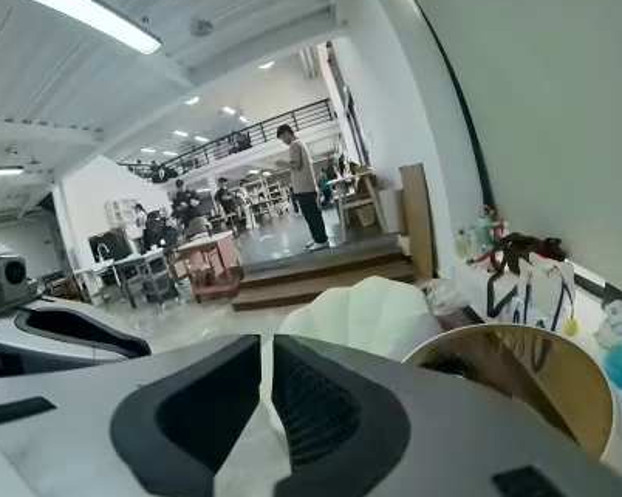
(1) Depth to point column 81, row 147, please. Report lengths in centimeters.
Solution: 252.4 centimeters
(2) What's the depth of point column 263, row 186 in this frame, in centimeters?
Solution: 406.1 centimeters
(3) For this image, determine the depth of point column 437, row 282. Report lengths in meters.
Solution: 1.358 meters
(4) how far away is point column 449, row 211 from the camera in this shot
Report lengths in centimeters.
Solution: 137.4 centimeters
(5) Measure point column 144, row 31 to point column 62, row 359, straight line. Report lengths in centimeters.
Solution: 218.4 centimeters
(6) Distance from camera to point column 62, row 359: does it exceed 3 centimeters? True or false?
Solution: True
